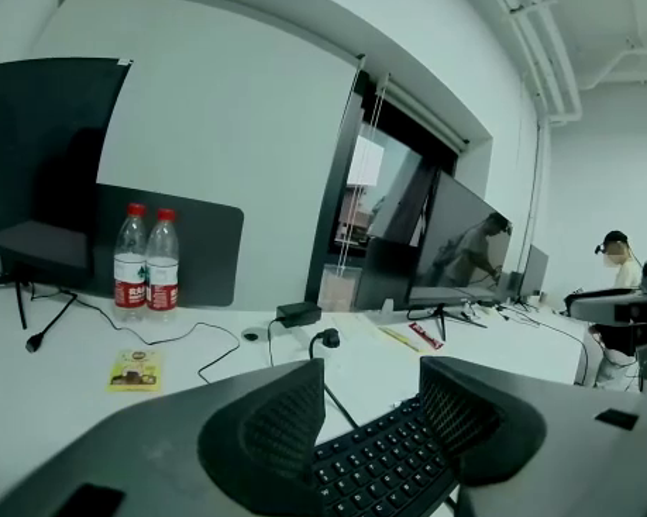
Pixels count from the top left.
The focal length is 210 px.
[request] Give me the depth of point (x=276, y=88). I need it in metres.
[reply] 0.60
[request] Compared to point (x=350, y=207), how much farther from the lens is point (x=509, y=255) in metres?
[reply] 0.23
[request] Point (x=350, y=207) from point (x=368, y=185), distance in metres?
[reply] 0.17
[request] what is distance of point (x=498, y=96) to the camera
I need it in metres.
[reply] 0.85
